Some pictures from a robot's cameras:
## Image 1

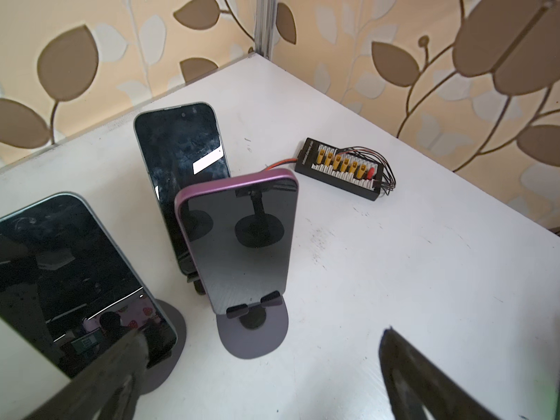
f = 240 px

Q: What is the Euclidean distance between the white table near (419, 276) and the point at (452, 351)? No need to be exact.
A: The distance is about 0.08 m.
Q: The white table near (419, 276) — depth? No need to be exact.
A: It's roughly 0.33 m from the lens.
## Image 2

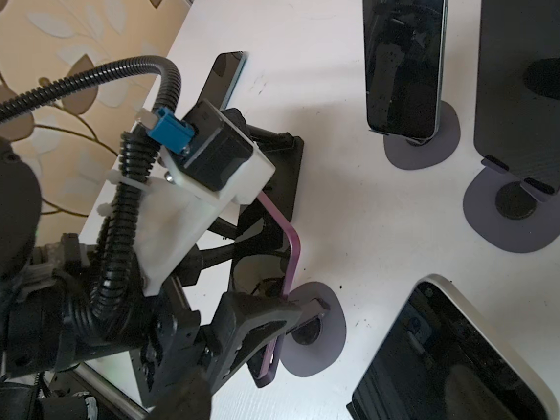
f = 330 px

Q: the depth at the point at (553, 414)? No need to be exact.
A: 0.11 m, roughly.
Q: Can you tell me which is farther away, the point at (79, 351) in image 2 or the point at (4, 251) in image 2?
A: I think the point at (79, 351) in image 2.
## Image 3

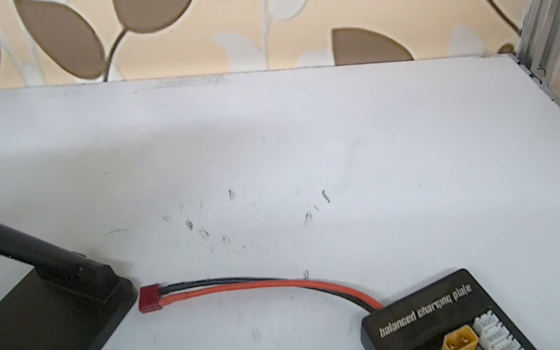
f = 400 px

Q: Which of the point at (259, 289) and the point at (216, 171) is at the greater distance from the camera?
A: The point at (216, 171), by depth.
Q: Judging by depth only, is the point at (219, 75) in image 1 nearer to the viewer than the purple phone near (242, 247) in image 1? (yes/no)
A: No.
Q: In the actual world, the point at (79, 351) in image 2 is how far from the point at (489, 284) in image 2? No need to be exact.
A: approx 0.29 m
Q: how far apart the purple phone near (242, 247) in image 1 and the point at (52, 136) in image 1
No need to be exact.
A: Best guess: 0.44 m.
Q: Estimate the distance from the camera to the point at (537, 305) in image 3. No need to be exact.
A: Estimated at 0.21 m.
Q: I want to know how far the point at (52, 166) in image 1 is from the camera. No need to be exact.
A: It's about 0.34 m away.
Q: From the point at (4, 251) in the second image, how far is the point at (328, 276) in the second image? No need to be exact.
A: I get 0.27 m.
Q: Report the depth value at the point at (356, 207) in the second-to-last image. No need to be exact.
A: I'd say 0.36 m.
